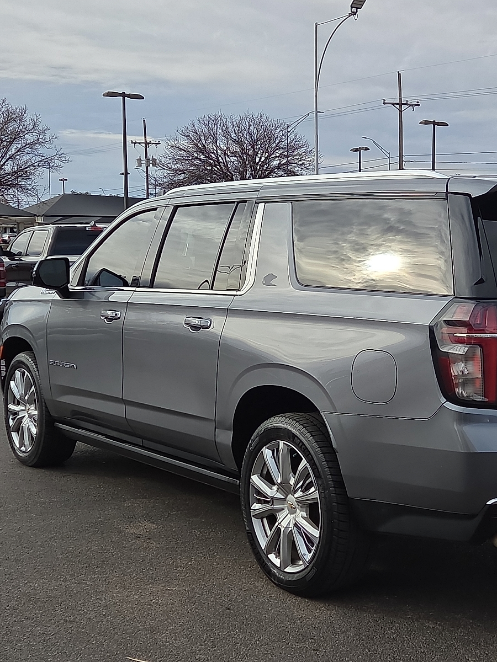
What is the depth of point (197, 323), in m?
5.13
